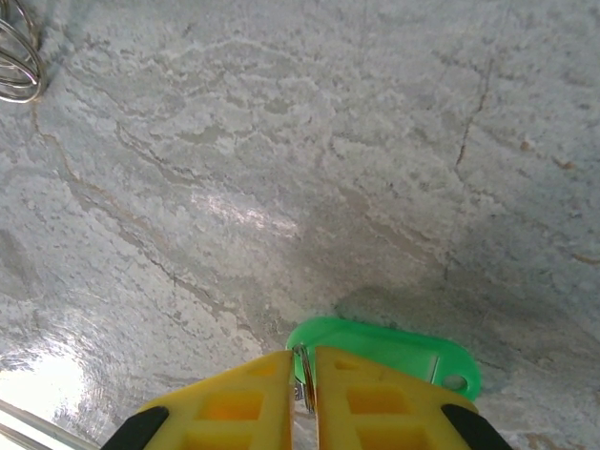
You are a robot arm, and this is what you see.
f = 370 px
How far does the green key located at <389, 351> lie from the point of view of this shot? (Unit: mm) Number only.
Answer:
90
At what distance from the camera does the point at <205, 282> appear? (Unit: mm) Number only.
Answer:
106
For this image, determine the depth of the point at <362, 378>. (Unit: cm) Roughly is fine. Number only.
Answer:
7
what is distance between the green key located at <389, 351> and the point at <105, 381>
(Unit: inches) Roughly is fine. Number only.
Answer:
4
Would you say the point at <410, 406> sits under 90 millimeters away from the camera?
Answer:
yes
